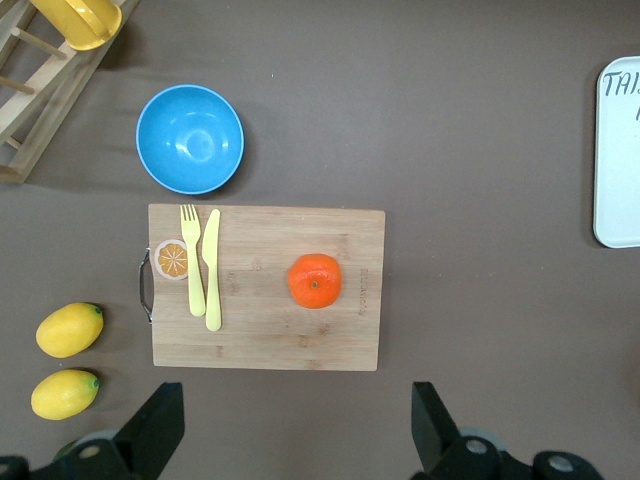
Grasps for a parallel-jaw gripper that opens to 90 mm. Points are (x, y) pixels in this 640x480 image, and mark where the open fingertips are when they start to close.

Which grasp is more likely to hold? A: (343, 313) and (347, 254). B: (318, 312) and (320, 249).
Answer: B

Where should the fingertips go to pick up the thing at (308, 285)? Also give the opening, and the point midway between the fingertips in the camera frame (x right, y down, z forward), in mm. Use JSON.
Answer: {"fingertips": [[281, 280], [347, 280]], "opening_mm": 89, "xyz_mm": [-11, 49, 525]}

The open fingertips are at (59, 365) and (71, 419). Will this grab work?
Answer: Yes

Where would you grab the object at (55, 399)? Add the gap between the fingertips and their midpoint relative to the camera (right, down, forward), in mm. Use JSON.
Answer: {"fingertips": [[47, 368], [90, 413]], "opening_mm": 87, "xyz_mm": [-358, 207, 541]}

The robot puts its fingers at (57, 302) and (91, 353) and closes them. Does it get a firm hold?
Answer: Yes

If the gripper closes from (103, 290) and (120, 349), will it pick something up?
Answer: No

